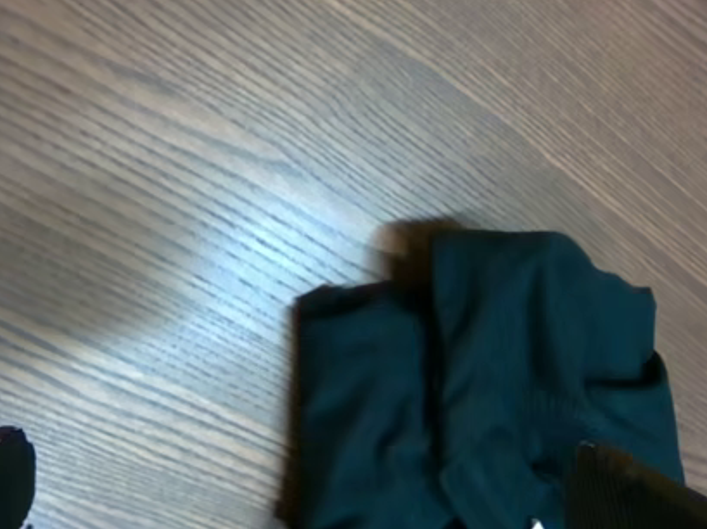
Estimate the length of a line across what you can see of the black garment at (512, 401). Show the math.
Actual span ≈ 19.1 cm
Edge pixels: (299, 401), (671, 401)
Span in pixels = 671 - 299 = 372 px
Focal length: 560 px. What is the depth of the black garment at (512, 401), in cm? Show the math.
Depth = focal length · actual span / span in pixels = 560 · 19.1 / 372 = 28.8 cm
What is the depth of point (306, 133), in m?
0.282
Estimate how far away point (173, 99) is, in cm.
25.9
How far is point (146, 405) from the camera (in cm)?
26.7
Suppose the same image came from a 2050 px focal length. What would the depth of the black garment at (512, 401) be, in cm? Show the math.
Depth = focal length · actual span / span in pixels = 2050 · 19.1 / 372 = 105.3 cm
